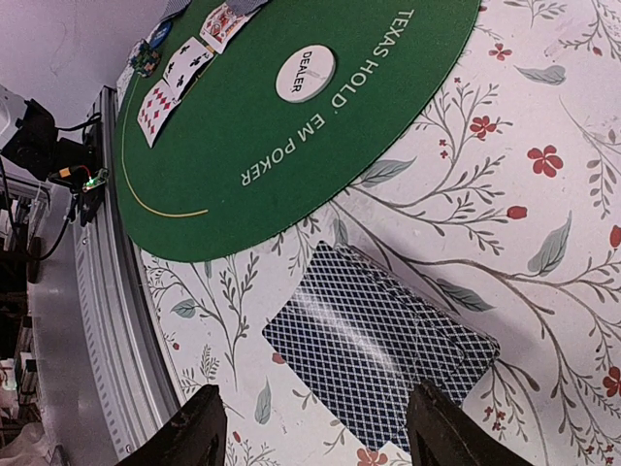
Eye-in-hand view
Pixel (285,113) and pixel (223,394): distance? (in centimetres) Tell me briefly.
Pixel (285,113) and pixel (223,394) sit about 19.5cm from each other.
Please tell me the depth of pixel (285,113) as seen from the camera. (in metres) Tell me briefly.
Pixel (285,113) appears at a camera distance of 0.214m.
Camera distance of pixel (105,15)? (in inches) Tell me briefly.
In camera coordinates, pixel (105,15) has a depth of 16.6in.
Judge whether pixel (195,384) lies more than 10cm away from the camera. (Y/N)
Y.
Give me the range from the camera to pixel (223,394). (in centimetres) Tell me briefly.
The camera sees pixel (223,394) at a depth of 19.9cm.
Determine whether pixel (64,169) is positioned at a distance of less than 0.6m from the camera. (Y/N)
Y.
